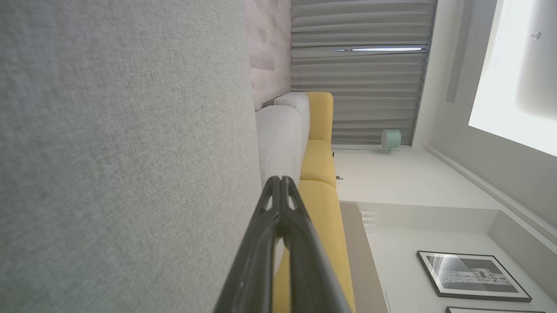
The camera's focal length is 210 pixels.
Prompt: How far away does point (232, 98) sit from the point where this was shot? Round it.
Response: I'd estimate 26 centimetres.

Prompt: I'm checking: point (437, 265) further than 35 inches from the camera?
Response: Yes

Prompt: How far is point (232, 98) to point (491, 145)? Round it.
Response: Around 303 centimetres.

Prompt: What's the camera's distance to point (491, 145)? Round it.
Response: 218 centimetres from the camera.

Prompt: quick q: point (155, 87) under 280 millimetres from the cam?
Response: Yes

